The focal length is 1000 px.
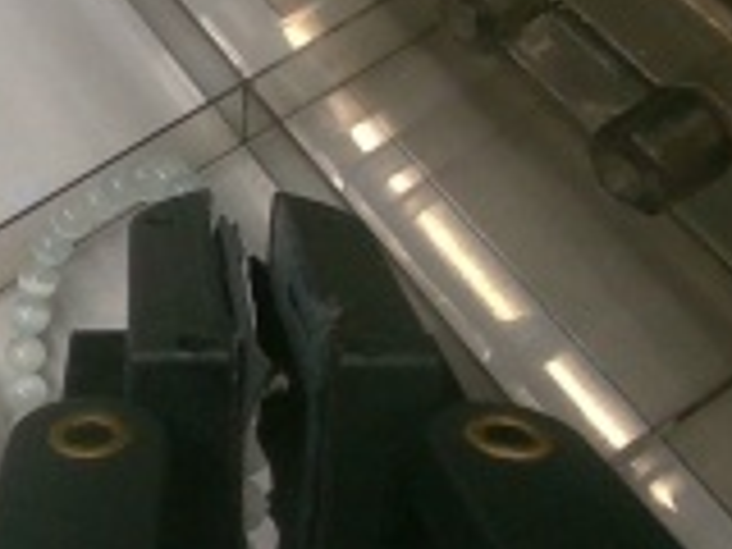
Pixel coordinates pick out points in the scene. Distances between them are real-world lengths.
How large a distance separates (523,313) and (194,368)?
0.289 ft

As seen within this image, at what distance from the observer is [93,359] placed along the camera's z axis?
3.46 inches

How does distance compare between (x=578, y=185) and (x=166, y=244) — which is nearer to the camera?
(x=166, y=244)

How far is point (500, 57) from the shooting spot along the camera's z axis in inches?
4.72

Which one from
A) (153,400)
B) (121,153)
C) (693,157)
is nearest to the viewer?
(153,400)

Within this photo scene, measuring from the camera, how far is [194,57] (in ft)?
0.560

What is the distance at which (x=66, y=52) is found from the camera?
0.553 ft

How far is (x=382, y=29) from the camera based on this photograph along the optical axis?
176 millimetres

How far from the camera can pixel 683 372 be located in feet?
0.516

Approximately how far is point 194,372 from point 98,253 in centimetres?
8.2

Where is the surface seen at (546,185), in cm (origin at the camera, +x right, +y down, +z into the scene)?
(2.7, -1.4, 16.8)

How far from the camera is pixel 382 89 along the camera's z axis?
0.172 m

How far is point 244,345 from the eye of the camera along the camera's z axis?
0.291 ft

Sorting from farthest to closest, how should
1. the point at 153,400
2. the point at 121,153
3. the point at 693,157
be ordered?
the point at 121,153
the point at 693,157
the point at 153,400

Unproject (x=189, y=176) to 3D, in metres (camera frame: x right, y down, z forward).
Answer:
(-0.029, -0.016, 0.161)

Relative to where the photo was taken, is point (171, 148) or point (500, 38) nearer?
point (500, 38)

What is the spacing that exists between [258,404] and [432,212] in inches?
3.06

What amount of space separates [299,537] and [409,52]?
109 millimetres

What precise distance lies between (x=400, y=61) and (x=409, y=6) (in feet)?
0.039

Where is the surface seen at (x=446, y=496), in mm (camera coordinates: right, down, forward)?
(5, 15, 72)

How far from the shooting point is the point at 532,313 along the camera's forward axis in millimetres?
159
